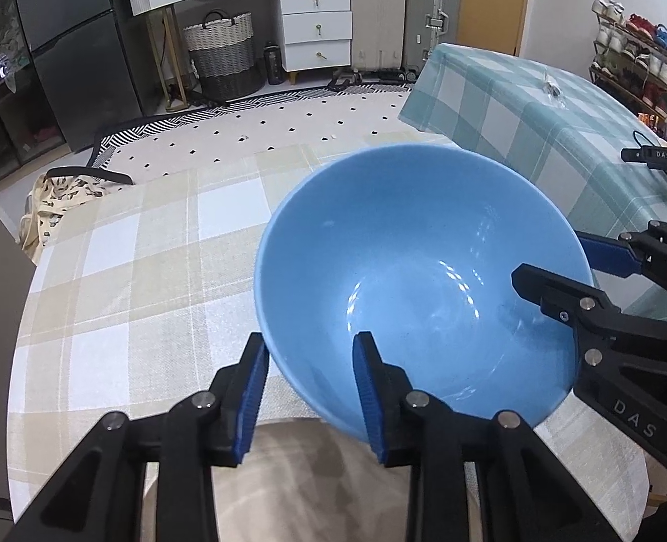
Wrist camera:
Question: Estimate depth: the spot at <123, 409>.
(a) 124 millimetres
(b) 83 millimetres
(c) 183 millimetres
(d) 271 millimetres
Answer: (c) 183 millimetres

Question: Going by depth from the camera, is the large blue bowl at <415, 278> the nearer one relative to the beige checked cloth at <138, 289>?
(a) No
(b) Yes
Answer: (b) Yes

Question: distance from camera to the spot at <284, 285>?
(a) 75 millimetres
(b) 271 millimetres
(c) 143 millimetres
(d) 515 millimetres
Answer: (c) 143 millimetres

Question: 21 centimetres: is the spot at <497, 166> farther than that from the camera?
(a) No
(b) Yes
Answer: (a) No

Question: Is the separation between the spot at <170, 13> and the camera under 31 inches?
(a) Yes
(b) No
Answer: (b) No

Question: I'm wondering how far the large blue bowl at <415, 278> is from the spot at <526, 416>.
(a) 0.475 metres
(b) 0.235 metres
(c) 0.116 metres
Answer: (c) 0.116 metres

